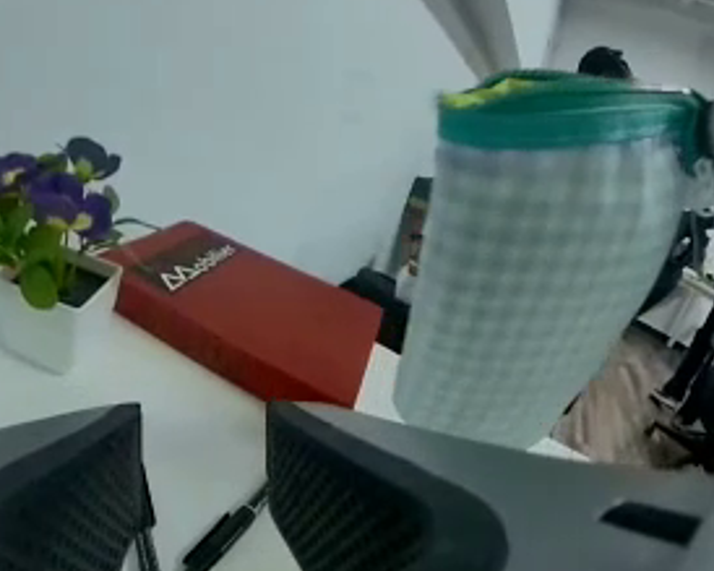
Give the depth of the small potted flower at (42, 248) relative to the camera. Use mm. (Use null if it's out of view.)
171
